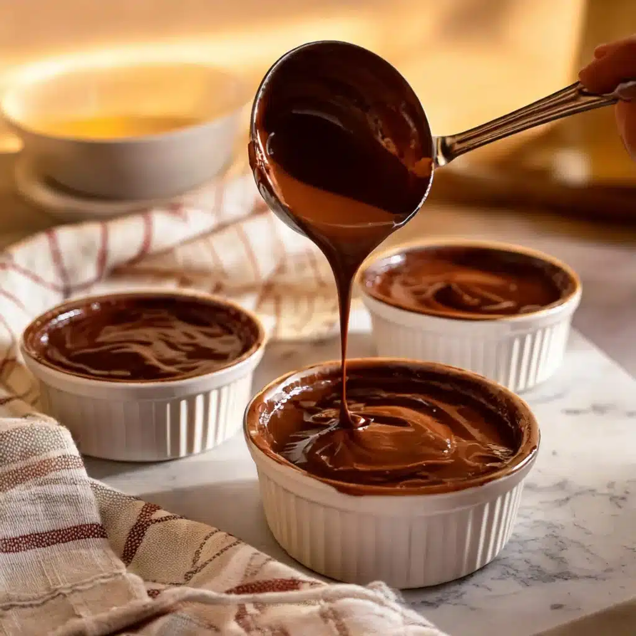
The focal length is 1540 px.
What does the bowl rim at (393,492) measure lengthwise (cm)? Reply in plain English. Along its longest axis, the bowl rim at (393,492) measures 9.6cm.
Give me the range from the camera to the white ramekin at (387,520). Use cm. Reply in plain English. Looking through the camera, the white ramekin at (387,520) is about 48.5cm away.
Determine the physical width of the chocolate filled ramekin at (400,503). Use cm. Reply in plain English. To grasp the chocolate filled ramekin at (400,503), the gripper must open about 8.6cm.
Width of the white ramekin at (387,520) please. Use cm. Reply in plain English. In reality, the white ramekin at (387,520) is 8.0cm wide.
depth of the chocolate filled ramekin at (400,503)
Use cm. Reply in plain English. From the look of it, the chocolate filled ramekin at (400,503) is 48.0cm from the camera.
